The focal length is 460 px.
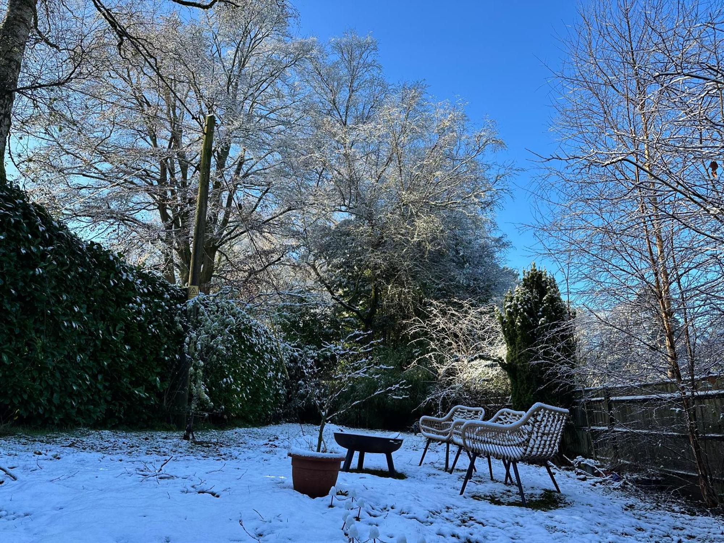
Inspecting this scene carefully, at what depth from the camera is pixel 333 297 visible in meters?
14.3

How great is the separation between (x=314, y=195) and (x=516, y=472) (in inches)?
416

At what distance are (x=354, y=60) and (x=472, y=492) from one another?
14.7 metres

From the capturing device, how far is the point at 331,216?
13922 millimetres

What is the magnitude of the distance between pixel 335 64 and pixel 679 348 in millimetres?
14217

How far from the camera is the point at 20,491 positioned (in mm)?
2744

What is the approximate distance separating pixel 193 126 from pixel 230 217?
2441 mm

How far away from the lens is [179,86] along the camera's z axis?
11914 mm

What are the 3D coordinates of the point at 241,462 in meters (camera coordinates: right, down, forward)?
(-1.21, 1.91, 4.64)

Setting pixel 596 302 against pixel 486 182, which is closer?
pixel 596 302

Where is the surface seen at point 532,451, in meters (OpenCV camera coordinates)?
(1.64, 1.73, 4.45)

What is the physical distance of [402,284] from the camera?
14.1 meters

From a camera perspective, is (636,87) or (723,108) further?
(636,87)

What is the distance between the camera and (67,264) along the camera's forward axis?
4.86 metres

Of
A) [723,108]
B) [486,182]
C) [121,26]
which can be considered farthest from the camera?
[486,182]

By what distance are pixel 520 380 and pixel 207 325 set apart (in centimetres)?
480

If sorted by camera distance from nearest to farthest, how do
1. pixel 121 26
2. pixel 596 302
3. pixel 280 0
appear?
pixel 596 302 < pixel 121 26 < pixel 280 0

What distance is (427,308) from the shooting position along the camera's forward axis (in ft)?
41.7

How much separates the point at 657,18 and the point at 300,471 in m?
4.34

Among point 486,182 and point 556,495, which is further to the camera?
point 486,182

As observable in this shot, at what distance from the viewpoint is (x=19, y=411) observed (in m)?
4.41

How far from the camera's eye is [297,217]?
43.5 feet

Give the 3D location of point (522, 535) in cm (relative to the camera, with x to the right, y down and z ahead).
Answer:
(111, 183, 321)
